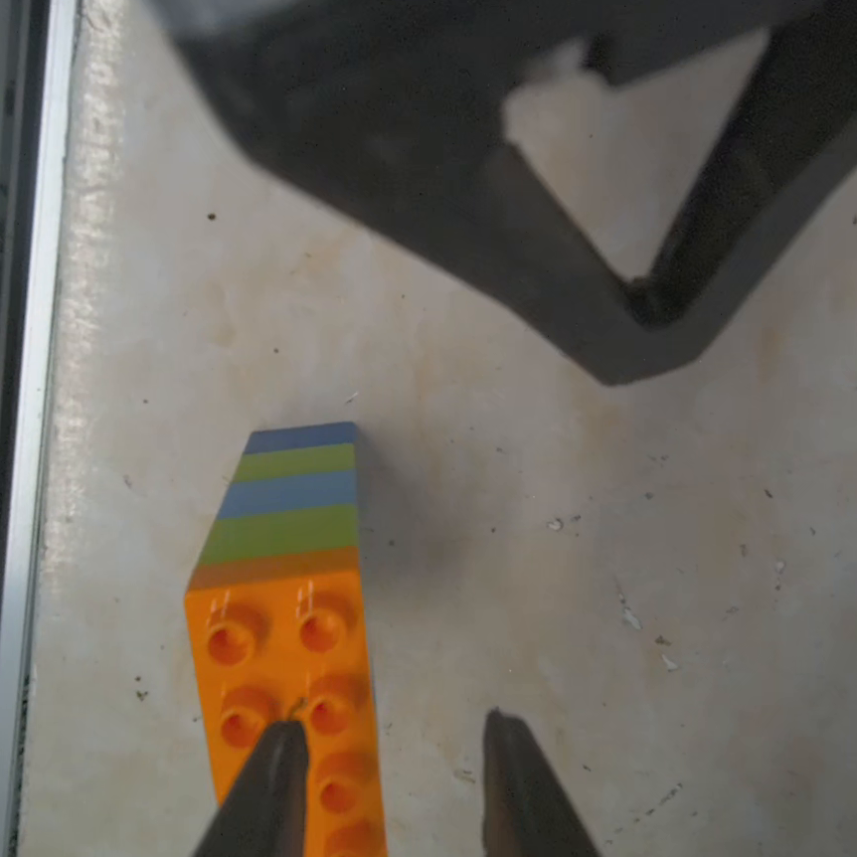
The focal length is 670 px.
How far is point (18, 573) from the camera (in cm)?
21.2
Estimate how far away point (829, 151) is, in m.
0.075
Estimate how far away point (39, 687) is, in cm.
21.7
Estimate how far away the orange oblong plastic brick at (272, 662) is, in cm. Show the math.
Actual size ≈ 2.8 cm
Opposite edges: (195, 668), (368, 655)
Apparent size = √((368 - 195)² + (668 - 655)²) = 173 px
Distance from the camera = focal length · actual size / apparent size = 670 · 2.8 / 173 = 10.8 cm
